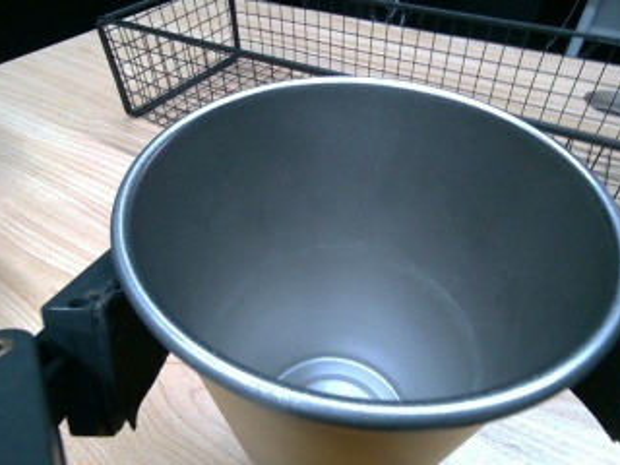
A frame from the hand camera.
<question>Between the spot at pixel column 99, row 76 and the upright cup @ column 369, row 262, what's closest to the camera?</question>
<answer>The upright cup @ column 369, row 262</answer>
<question>Determine whether the spot at pixel column 74, row 152 is positioned at a distance of less than 24 centimetres from the camera.</question>
<answer>No</answer>
<question>How far is the spot at pixel column 619, row 250 located from the upright cup @ column 369, row 262? No need to be exact. Write numbers in words.</question>
<answer>Seven centimetres</answer>
<question>depth from camera for the spot at pixel column 74, row 105
No need to be exact. Write numbers in words.</question>
<answer>Thirty-seven centimetres</answer>
<question>In this picture, how far from the camera is the spot at pixel column 619, row 250? No need to be exact. Write numbers in words.</question>
<answer>Six centimetres</answer>
<question>So how far is the spot at pixel column 390, row 216 from the spot at pixel column 74, row 105? No need to be exact. Write numbers in words.</question>
<answer>Thirty-six centimetres</answer>
<question>Give me the difference in range between the spot at pixel column 390, row 216 and the spot at pixel column 264, row 128, the first being farther. No need to be exact. Write numbers in words.</question>
<answer>Two centimetres</answer>
